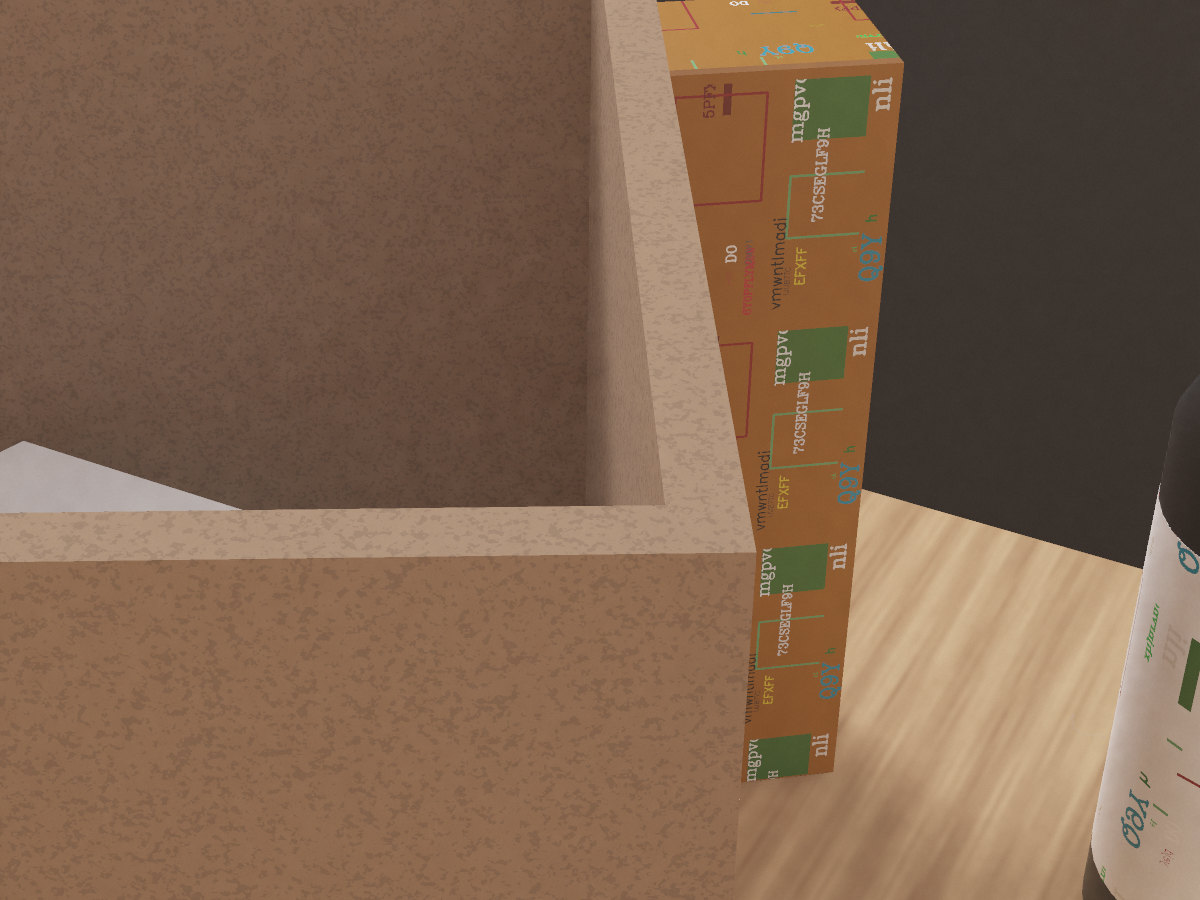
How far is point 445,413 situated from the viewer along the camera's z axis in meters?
0.406

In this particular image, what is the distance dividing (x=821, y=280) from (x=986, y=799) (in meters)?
0.144

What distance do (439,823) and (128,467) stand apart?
8.66 inches

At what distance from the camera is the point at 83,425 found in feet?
1.324

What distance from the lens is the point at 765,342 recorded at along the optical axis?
0.421 metres

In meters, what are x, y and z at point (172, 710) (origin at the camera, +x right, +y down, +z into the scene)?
(-0.041, 0.025, 0.197)

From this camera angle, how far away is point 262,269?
387mm

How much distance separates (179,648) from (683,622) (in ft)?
0.158

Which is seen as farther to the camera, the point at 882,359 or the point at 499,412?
the point at 882,359

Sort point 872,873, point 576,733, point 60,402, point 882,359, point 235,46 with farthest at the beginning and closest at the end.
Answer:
point 882,359 → point 872,873 → point 60,402 → point 235,46 → point 576,733

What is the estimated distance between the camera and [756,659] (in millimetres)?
467

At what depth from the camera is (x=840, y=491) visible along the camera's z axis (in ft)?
1.462

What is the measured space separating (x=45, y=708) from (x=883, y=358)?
2.547 feet

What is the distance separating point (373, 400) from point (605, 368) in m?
0.094

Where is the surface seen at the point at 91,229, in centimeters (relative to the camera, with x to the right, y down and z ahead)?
(-9.5, -4.1, 38.1)

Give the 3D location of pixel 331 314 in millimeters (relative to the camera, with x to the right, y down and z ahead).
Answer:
(-52, -26, 392)

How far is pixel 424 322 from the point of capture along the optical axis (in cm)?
39.4

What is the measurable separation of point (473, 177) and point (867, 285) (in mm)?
90

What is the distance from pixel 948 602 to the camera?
21.64 inches

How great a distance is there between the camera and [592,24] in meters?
0.357

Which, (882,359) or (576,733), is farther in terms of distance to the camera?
(882,359)

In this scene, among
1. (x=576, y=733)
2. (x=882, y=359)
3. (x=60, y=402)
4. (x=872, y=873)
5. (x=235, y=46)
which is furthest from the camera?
(x=882, y=359)
